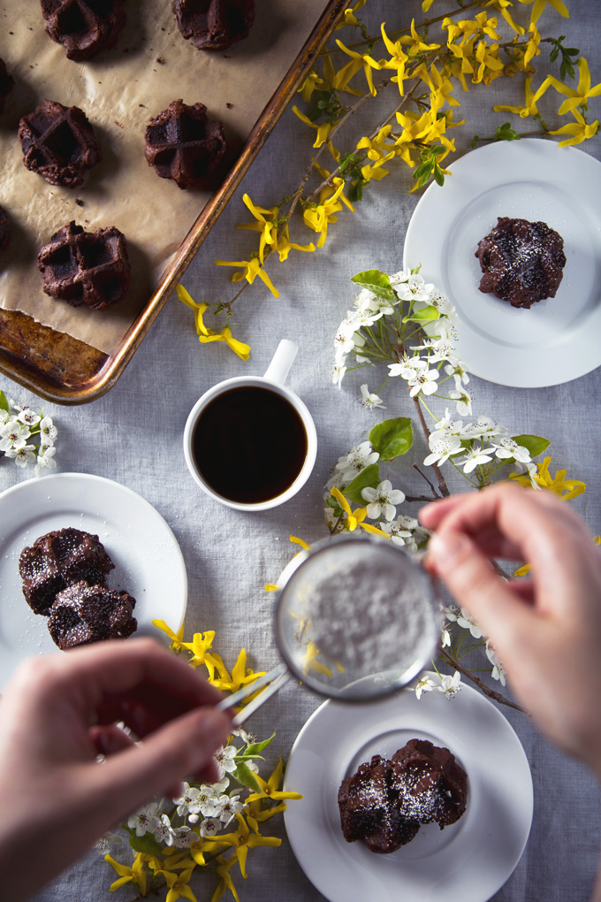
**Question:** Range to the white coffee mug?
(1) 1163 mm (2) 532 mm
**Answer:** 2

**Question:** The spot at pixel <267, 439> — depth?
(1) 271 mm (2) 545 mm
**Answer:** 2

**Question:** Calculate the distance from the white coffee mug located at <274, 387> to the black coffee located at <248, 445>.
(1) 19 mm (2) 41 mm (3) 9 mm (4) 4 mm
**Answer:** 2

